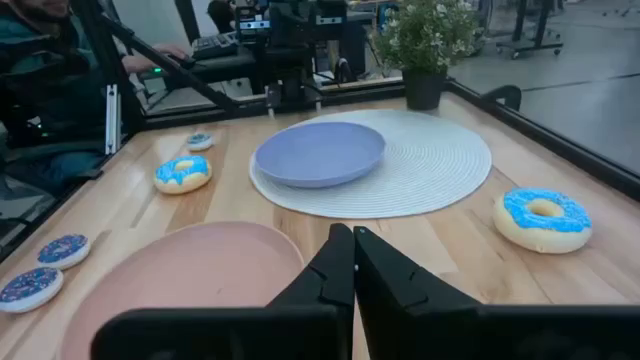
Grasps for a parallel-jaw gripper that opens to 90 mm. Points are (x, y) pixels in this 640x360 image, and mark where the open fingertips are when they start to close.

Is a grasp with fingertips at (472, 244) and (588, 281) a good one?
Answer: No

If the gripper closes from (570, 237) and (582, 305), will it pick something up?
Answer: No

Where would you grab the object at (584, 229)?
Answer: [[488, 213], [592, 241]]

